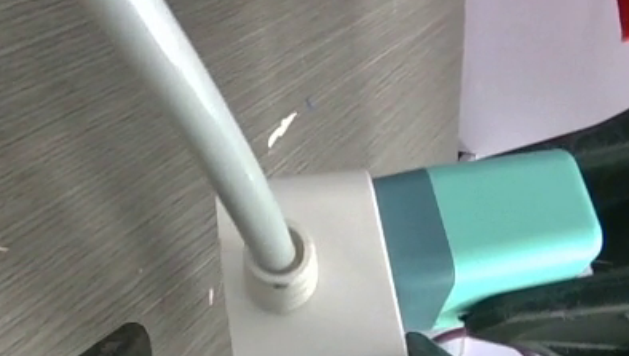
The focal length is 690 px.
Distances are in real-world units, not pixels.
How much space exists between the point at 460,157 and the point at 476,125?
32 millimetres

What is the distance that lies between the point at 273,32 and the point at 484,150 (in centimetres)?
37.6

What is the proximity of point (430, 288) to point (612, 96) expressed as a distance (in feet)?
1.632

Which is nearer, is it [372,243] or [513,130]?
[372,243]

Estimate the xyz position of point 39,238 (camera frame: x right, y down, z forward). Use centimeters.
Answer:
(-9.0, 2.0, 22.1)

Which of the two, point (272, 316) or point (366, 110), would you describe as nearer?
point (272, 316)

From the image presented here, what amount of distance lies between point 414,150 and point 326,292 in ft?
1.337

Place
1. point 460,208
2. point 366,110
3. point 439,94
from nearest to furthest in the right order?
point 460,208 → point 366,110 → point 439,94

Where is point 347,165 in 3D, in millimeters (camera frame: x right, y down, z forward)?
(19, -7, 424)

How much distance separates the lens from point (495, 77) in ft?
2.012

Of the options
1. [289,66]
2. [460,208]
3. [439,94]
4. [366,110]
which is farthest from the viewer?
[439,94]

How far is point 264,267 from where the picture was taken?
11.3cm

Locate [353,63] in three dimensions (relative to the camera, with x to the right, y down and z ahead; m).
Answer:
(0.022, -0.065, 0.406)

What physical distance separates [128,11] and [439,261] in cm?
8.5

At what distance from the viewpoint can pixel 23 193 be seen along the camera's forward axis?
0.212 m

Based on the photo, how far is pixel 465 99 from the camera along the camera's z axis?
25.13 inches

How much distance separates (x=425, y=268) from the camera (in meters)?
0.136

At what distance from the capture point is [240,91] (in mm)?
310

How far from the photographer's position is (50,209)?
0.223 meters

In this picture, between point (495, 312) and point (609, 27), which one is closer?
point (495, 312)

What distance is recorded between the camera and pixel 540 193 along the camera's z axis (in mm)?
143

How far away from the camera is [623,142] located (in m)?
0.167

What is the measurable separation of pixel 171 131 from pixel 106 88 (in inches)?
1.55
